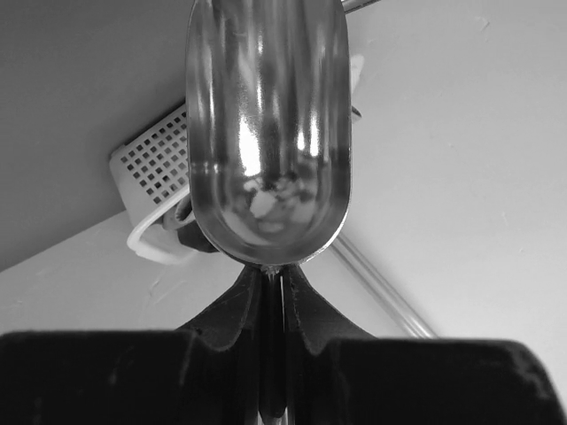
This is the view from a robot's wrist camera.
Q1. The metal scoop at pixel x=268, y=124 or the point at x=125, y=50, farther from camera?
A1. The point at x=125, y=50

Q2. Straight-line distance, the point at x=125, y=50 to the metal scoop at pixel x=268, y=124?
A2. 0.258 meters

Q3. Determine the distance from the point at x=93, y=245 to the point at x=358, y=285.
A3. 0.487 meters

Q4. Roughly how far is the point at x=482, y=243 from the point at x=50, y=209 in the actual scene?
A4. 0.600 meters

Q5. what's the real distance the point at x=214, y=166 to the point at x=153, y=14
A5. 0.250 meters

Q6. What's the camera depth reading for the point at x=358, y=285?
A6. 0.707 meters

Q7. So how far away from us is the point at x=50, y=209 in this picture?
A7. 0.392 meters

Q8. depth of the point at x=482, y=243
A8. 0.542 meters

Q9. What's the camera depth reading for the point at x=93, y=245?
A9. 0.516 meters

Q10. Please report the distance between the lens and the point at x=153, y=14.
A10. 0.285 meters

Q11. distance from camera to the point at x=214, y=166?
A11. 0.106 meters

